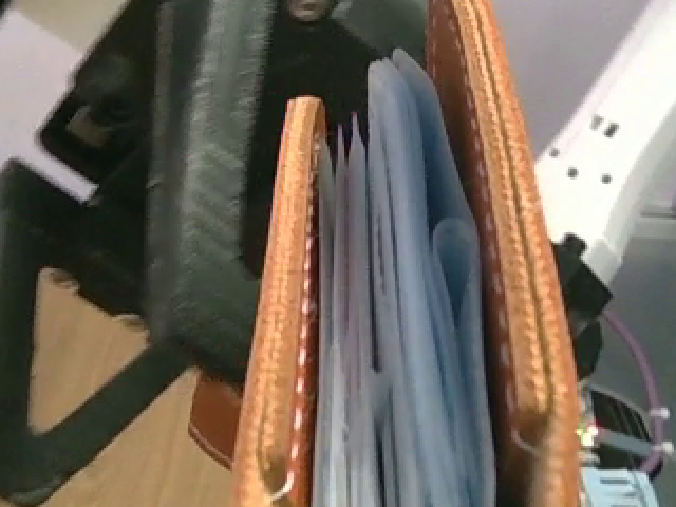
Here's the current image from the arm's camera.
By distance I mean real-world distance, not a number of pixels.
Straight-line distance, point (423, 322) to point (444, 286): 5 mm.
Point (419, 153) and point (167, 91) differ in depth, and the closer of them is point (419, 153).
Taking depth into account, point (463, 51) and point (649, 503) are 461 mm apart.
